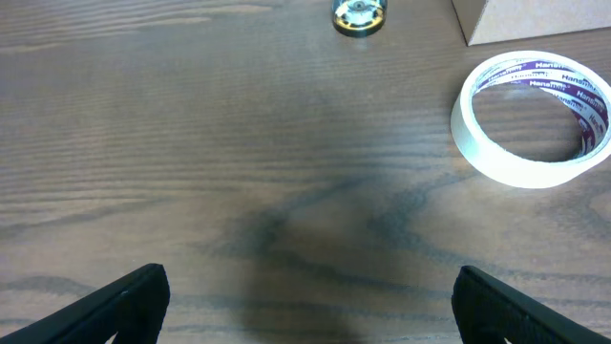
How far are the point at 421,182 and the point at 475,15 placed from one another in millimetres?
130

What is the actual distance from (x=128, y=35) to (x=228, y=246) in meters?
0.24

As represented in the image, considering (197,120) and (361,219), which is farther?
(197,120)

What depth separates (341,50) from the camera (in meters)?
0.26

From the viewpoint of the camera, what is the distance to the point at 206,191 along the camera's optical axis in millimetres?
224

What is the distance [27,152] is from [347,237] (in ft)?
0.92

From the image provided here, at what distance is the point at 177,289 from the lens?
0.20 m

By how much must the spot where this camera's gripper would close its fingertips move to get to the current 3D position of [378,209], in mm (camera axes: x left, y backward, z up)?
(-47, -107, 9)

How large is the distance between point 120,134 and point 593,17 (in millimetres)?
374

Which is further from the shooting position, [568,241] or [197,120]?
[197,120]

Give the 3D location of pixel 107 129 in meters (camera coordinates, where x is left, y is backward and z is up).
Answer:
(0.170, -0.260, 0.036)

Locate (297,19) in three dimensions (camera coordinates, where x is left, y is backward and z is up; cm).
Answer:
(1.0, -28.0, 13.9)

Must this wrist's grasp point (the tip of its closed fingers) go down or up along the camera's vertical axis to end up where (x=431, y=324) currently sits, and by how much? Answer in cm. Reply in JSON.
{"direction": "down", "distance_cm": 5.1}

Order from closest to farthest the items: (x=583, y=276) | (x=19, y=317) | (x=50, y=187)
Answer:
(x=583, y=276), (x=19, y=317), (x=50, y=187)

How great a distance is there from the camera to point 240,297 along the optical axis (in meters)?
0.19

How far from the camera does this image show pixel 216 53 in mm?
277

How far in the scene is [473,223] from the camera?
19.0 centimetres

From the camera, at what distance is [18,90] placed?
0.29 meters

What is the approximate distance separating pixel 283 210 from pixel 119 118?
17.0 centimetres

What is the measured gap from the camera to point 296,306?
0.610 feet

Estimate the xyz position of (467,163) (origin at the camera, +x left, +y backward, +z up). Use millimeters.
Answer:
(-106, -206, 6)

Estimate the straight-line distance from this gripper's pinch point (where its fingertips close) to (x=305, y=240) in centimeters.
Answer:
10.6

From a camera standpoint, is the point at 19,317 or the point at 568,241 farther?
the point at 19,317

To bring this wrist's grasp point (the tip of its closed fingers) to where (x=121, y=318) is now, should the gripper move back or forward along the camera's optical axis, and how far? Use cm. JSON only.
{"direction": "back", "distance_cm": 2.1}

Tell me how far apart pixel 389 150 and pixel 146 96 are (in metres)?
0.21

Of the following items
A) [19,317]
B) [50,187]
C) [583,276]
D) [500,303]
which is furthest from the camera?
[50,187]

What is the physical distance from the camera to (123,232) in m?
0.22
